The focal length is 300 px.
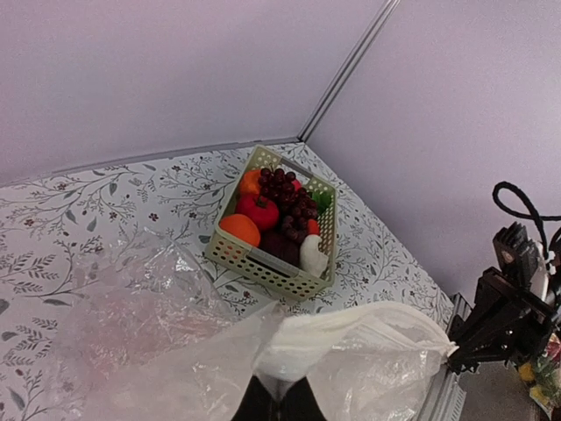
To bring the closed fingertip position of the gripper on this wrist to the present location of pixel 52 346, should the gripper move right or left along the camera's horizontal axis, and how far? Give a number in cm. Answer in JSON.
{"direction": "left", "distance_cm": 27.3}

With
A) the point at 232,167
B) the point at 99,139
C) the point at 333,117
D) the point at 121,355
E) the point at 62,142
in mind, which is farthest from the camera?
the point at 333,117

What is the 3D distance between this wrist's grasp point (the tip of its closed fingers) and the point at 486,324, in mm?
230

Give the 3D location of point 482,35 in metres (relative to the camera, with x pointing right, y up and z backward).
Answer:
(0.549, 0.459, -0.580)

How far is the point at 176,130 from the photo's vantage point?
1.988 ft

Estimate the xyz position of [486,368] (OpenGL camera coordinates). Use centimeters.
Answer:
(57.8, -45.0, -60.6)

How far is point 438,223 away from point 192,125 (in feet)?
2.365

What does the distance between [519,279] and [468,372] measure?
582 millimetres

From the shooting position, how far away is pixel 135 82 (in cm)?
44.6

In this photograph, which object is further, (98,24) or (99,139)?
(99,139)

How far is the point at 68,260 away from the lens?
350 mm

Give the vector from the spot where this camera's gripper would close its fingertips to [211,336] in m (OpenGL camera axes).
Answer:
(-0.092, -0.128, -0.288)

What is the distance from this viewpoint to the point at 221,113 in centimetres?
66.7

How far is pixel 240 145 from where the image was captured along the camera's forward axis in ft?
2.559

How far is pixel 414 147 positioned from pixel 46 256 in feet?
2.935

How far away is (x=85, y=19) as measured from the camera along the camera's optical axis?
301 millimetres

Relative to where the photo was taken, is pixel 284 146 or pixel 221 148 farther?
pixel 284 146

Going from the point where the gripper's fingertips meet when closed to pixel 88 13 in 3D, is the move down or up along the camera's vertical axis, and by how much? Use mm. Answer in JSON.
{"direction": "up", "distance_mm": 320}

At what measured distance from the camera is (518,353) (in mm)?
202

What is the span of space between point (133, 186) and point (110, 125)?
0.122 m

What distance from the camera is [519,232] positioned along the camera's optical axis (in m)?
0.187

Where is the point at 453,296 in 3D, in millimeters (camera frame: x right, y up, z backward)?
(544, -276, -788)

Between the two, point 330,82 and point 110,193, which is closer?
point 110,193

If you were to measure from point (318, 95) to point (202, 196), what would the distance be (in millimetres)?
536

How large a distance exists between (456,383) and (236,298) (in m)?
0.552

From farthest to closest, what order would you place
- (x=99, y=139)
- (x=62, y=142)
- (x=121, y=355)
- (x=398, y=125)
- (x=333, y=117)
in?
(x=333, y=117) > (x=398, y=125) > (x=99, y=139) > (x=62, y=142) > (x=121, y=355)

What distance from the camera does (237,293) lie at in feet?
1.512
